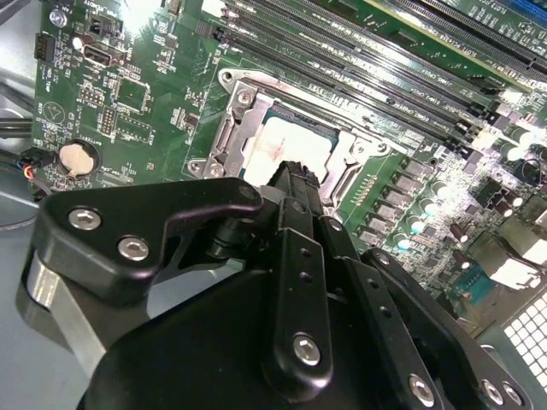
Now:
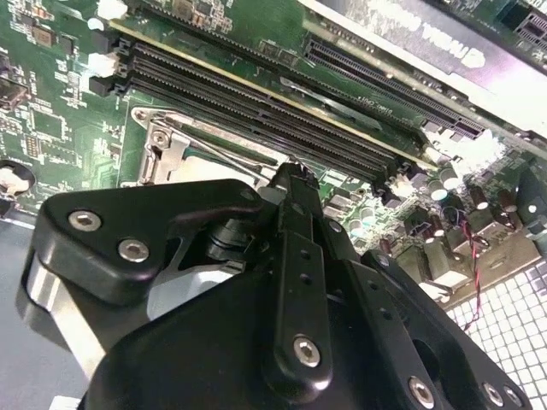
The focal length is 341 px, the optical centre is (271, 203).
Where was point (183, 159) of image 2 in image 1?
[263, 122]
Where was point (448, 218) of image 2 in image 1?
[528, 178]
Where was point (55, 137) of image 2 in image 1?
[134, 108]
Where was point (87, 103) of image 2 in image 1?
[177, 67]
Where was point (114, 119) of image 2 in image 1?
[199, 84]
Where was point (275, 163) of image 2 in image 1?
[353, 126]
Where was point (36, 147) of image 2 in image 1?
[111, 121]
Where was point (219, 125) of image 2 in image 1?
[302, 86]
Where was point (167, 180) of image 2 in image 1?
[242, 150]
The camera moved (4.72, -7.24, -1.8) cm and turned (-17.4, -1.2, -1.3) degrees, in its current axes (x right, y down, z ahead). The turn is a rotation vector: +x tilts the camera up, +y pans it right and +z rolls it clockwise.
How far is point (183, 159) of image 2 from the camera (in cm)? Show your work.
In image 1: (263, 122)
Lens distortion: small
Corrected for the turn = (263, 122) rotated by (17.4, 1.2, 1.3) degrees = (273, 0)
Shift in y = 0 - 159 = -159 px
Pixels from centre = 0 - 203 = -203 px
Depth = (focal length × move down - pixels from centre × move ahead) / shift = (341 × (-7.24) - (-203) × (-1.8)) / (-159) = (-2468.84 - 365.4) / (-159) = -2834.24 / (-159) = 17.8 cm
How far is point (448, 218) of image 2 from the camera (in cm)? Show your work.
In image 1: (528, 178)
Lens distortion: small
Corrected for the turn = (528, 178) rotated by (17.4, 1.2, 1.3) degrees = (560, 73)
Shift in y = 73 - 218 = -145 px
Pixels from centre = 73 - 203 = -130 px
Depth = (focal length × move down - pixels from centre × move ahead) / shift = (341 × (-7.24) - (-130) × (-1.8)) / (-145) = (-2468.84 - 234) / (-145) = -2702.84 / (-145) = 18.6 cm
